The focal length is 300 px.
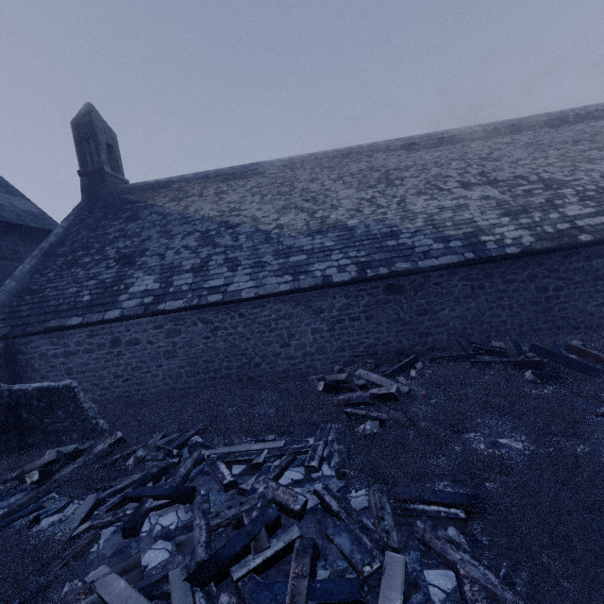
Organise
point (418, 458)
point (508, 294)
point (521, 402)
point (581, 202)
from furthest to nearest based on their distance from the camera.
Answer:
point (581, 202)
point (508, 294)
point (521, 402)
point (418, 458)

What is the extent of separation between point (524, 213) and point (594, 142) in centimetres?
685

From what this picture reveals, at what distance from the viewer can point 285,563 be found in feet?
10.7

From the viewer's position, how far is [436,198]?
10.7 m

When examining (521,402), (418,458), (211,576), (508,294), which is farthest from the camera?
(508,294)

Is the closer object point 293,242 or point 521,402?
point 521,402

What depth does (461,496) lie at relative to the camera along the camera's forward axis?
3.54 meters

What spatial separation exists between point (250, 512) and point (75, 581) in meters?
1.95

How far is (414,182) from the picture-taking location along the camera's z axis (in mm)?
11711

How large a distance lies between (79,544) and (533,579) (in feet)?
15.9

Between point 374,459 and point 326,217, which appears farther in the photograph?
point 326,217

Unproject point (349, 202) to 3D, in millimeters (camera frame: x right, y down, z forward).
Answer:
(1770, -3699, 11219)

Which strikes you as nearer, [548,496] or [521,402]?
[548,496]

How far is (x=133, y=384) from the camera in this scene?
9.07 metres

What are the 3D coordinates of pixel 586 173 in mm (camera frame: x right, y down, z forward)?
(10077, -4562, 10695)

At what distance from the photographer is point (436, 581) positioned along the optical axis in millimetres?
2797

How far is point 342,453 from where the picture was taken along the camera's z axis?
4852 mm

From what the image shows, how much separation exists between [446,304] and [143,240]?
10715 millimetres

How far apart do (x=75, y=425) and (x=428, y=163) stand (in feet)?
48.2

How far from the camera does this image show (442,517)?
133 inches

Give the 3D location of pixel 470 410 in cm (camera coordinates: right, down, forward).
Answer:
(298, 191, 535)

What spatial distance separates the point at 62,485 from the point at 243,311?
5242 millimetres

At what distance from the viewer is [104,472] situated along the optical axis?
17.7 ft
